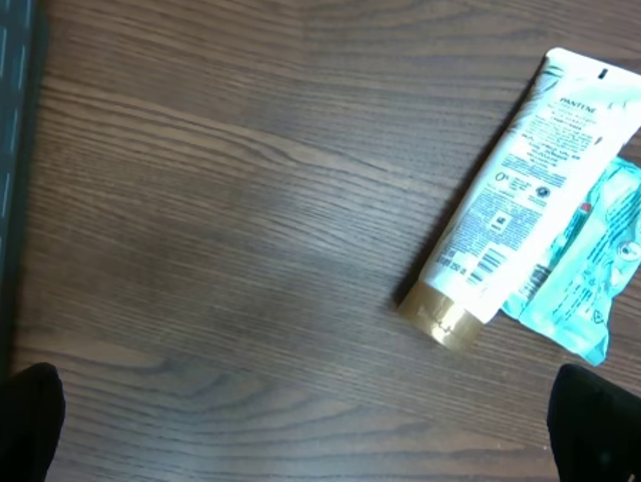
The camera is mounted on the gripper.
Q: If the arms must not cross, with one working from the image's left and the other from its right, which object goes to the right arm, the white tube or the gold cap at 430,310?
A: the white tube
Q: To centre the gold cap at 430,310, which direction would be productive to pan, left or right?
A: right
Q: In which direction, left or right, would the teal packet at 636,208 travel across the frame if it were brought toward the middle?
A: left
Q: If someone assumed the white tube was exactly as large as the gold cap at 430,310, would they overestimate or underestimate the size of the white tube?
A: underestimate
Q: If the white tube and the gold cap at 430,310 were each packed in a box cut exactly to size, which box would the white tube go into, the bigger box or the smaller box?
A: the bigger box
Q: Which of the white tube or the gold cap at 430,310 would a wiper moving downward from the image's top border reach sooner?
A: the white tube
